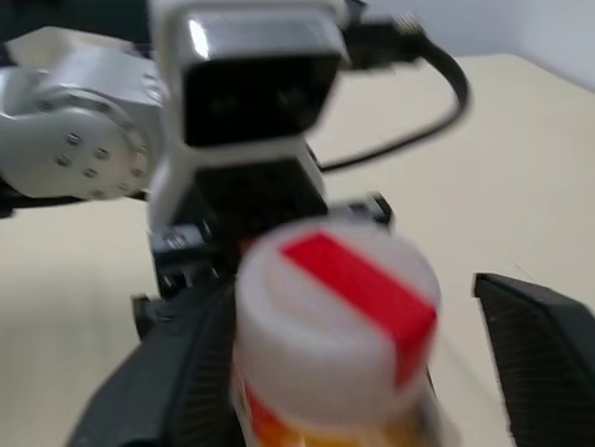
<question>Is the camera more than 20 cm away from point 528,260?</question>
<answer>Yes.</answer>
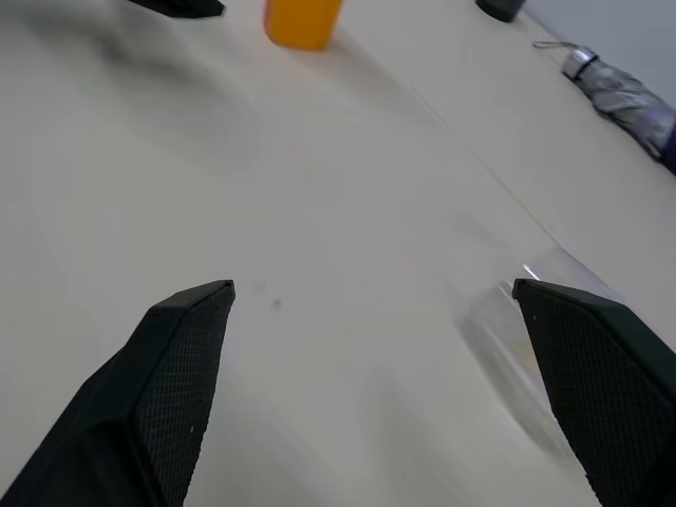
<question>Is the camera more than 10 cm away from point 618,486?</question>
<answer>No.</answer>
